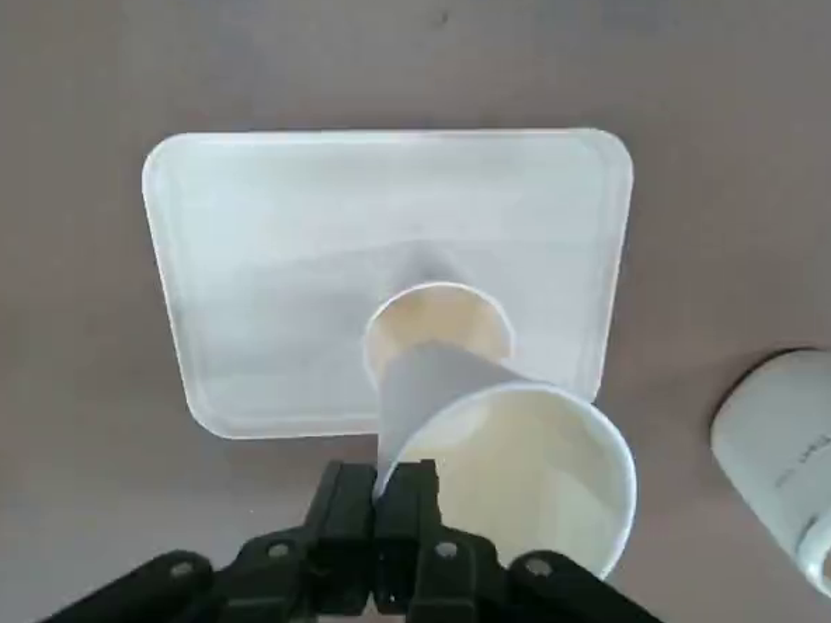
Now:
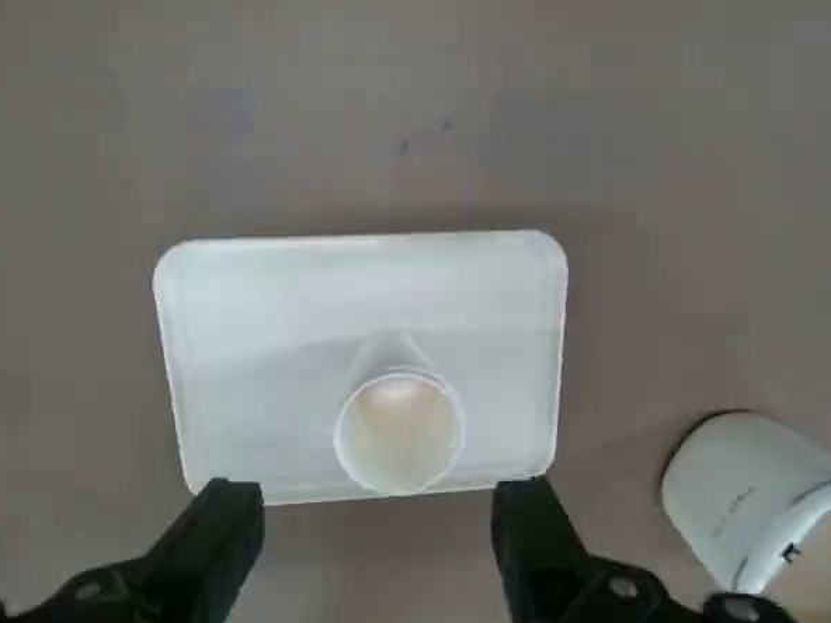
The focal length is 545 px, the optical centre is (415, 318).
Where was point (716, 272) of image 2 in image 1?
[809, 187]
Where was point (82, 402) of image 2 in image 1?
[72, 318]
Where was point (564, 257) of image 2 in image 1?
[630, 160]
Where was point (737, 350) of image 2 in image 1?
[819, 280]
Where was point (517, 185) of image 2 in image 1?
[581, 71]
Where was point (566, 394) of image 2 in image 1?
[616, 325]
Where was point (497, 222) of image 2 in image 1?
[553, 117]
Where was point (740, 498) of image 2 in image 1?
[812, 448]
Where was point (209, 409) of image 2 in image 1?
[214, 329]
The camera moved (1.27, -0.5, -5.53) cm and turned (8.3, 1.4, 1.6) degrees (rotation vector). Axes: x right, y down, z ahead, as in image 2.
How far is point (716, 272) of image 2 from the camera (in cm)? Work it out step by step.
Same point in image 1: (809, 187)
Lens distortion: small
With the camera's turn undone = (809, 187) rotated by (-8.3, -1.4, -1.6) degrees = (777, 260)
Shift in x = 777 − 716 = 61 px
Pixels from centre = 777 − 415 = 362 px
Depth = (focal length × move right − pixels from centre × move ahead) / shift = (545 × 1.27 − 362 × (-5.53)) / 61 = (692.15 − (-2001.86)) / 61 = 2694.01 / 61 = 44.2 cm
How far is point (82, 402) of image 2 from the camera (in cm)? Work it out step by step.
Same point in image 1: (72, 318)
Lens distortion: small
With the camera's turn undone = (72, 318) rotated by (-8.3, -1.4, -1.6) degrees = (50, 408)
Shift in x = 50 − 82 = -32 px
Pixels from centre = 50 − 415 = -365 px
Depth = (focal length × move right − pixels from centre × move ahead) / shift = (545 × 1.27 − (-365) × (-5.53)) / (-32) = (692.15 − 2018.45) / (-32) = -1326.3 / (-32) = 41.4 cm
